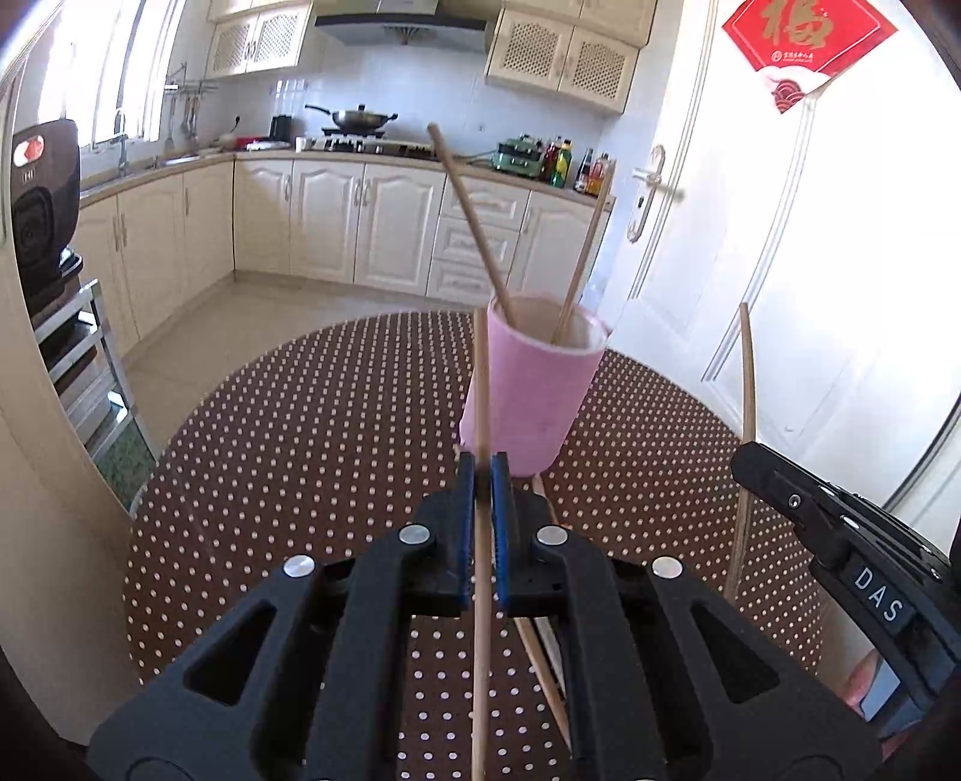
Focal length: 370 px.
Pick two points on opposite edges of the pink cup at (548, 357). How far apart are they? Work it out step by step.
Real size: about 11.6 cm
Edges: (547, 298), (552, 463)
Apparent size = sqrt((552 - 547)^2 + (463 - 298)^2) = 165 px
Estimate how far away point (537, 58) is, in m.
1.325
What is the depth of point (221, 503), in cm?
17.3
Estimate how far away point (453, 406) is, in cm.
29.8
